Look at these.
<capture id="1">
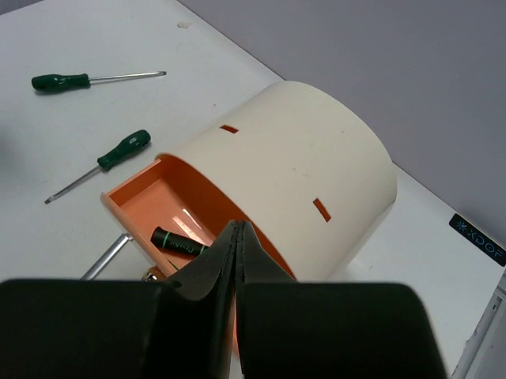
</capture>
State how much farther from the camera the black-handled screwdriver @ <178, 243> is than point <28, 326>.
Around 0.257m.
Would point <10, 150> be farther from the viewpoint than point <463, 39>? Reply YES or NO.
YES.
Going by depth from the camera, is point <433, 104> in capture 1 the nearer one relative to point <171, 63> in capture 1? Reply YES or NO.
YES.
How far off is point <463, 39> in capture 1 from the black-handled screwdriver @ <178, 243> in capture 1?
Around 0.446m.
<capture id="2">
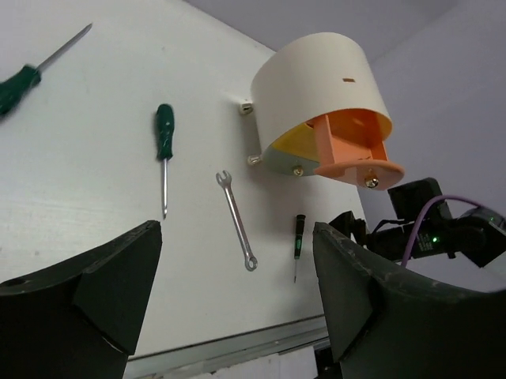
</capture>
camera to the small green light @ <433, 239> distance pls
Around 0.447m.
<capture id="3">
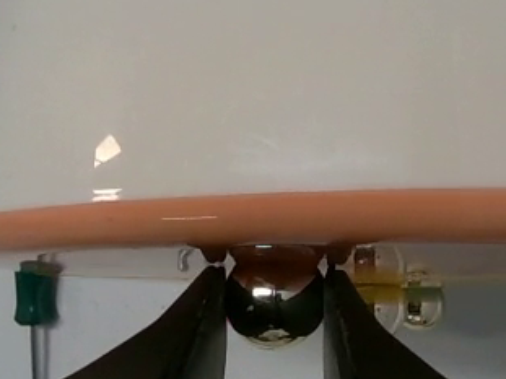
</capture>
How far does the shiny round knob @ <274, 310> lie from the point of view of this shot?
Around 0.136m.
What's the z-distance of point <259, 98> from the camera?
Around 0.106m.
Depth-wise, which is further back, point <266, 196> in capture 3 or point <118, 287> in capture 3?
Point <118, 287> in capture 3.
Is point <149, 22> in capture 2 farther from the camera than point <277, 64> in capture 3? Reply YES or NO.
YES.
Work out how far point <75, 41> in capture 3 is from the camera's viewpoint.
Around 0.122m.
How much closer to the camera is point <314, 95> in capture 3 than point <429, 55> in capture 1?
0.344m.
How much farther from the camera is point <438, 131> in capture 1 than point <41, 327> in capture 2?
0.441m.
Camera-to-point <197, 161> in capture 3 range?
Around 0.107m.
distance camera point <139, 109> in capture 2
Around 0.517m.
